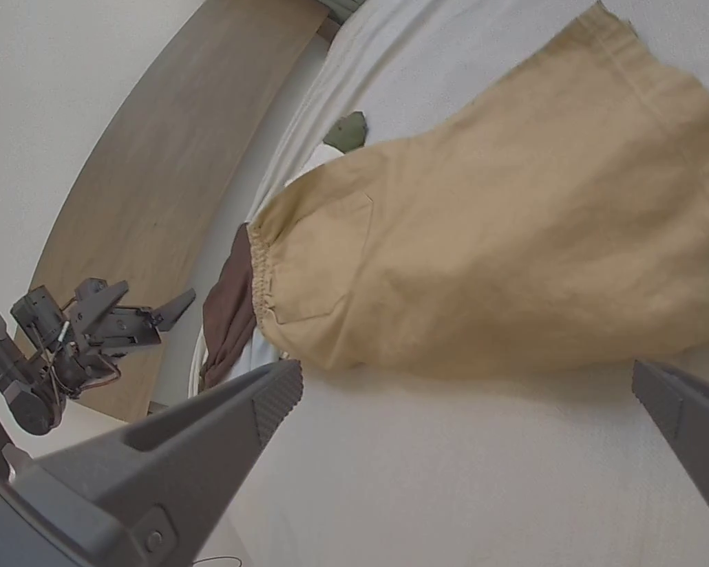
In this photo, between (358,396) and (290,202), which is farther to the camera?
(290,202)

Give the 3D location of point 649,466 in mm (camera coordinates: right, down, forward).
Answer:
(110, 84, 111)

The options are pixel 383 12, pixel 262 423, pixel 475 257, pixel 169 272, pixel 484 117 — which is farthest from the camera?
pixel 169 272

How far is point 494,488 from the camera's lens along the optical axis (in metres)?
0.178

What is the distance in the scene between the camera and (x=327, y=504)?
1.014 feet

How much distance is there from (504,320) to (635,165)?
84mm

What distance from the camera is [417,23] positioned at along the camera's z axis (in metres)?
0.485

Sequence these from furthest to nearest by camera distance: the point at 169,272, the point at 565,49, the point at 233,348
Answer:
1. the point at 169,272
2. the point at 233,348
3. the point at 565,49

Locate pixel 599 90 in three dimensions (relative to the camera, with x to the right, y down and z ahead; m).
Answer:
(0.139, -0.108, 0.153)

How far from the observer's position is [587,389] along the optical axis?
0.477 ft

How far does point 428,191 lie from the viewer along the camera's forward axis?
0.233m

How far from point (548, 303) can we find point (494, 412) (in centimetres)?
9.3

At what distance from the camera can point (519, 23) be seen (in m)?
0.258

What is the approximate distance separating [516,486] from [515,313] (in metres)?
0.098

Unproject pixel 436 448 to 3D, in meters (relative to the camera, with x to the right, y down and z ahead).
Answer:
(0.046, 0.106, 0.222)

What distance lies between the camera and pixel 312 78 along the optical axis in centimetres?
120.6

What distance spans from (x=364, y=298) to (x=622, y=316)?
0.527ft

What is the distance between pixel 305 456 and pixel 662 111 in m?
0.397

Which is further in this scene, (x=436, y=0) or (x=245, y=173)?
(x=245, y=173)

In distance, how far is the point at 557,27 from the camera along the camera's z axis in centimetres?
21.1

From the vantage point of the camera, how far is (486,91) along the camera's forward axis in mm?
256

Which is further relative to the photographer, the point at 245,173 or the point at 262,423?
the point at 245,173

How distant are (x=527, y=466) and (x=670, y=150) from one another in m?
0.162
